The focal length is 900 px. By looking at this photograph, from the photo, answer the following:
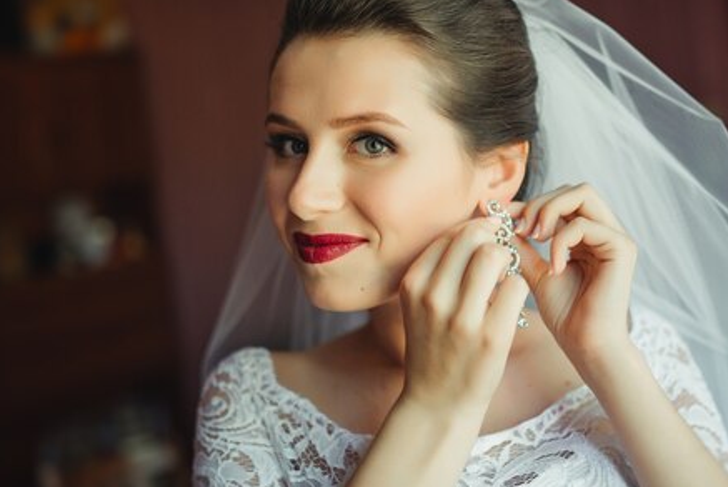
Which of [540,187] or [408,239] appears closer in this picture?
[408,239]

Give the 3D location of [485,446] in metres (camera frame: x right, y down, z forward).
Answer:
(0.18, 0.29, 1.29)

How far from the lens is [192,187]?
214 inches

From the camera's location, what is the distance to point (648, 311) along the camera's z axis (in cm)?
148

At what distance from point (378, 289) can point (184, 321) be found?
14.9 ft

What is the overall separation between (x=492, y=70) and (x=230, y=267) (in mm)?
4132

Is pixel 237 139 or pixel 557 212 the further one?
pixel 237 139

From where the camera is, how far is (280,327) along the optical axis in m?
1.85

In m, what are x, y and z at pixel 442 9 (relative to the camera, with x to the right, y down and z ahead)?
(0.11, -0.33, 1.25)

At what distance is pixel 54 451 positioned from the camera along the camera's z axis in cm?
451

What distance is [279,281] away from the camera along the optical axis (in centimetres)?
178

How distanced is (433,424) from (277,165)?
0.45 meters

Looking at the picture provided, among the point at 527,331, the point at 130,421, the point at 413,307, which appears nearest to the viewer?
the point at 413,307

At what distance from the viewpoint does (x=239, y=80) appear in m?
5.06

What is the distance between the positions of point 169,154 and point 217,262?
75 cm

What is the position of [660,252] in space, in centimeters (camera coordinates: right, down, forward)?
(51, 2, 151)

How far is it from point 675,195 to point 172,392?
14.6ft

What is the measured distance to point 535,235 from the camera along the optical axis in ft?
3.91

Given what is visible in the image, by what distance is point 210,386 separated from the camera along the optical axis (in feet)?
4.68

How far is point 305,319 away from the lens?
182cm

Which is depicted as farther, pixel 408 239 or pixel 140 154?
pixel 140 154

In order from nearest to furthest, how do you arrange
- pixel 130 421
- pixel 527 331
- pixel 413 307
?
pixel 413 307 → pixel 527 331 → pixel 130 421

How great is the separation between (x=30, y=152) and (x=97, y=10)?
1065mm
